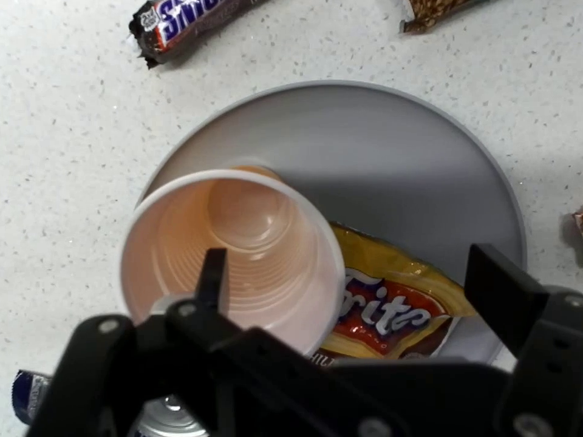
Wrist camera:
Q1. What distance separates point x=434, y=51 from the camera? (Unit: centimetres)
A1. 27.1

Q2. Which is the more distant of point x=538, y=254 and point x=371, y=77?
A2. point x=538, y=254

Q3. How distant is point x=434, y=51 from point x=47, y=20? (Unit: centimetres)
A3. 23.1

